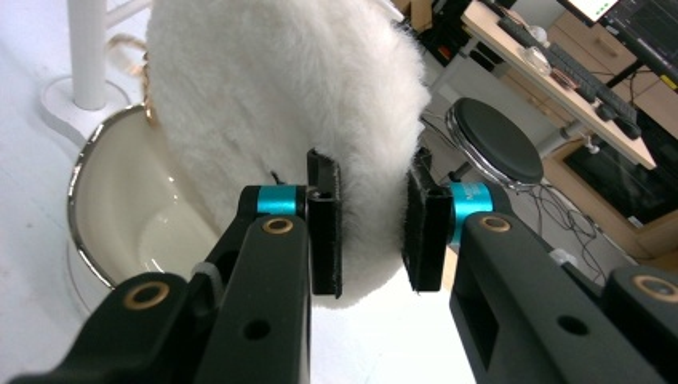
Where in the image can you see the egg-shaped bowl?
[120,216]

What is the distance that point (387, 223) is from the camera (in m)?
0.102

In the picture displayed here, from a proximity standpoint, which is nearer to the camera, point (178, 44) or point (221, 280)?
point (221, 280)

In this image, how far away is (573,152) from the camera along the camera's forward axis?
220.5 centimetres

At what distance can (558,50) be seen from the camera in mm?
1408

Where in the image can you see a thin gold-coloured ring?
[146, 88]

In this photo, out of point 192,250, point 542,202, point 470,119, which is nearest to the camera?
point 192,250

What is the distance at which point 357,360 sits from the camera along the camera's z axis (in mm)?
262

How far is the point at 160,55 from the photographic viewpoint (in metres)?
0.140

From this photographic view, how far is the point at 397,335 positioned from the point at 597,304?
24.9 centimetres

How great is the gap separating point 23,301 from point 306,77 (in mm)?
207

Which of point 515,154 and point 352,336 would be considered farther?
point 515,154

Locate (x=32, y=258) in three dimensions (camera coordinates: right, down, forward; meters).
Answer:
(-0.179, 0.039, 0.202)

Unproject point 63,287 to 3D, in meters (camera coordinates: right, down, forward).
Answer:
(-0.160, 0.056, 0.201)

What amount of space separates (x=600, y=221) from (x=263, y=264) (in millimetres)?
2691

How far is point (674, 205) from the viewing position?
194.5 cm

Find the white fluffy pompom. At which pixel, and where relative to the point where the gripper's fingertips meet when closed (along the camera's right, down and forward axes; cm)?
[272,103], offset (-3.1, -3.6, 0.3)

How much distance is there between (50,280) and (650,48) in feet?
5.961

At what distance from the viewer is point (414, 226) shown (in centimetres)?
9.3

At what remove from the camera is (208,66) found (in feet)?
0.423
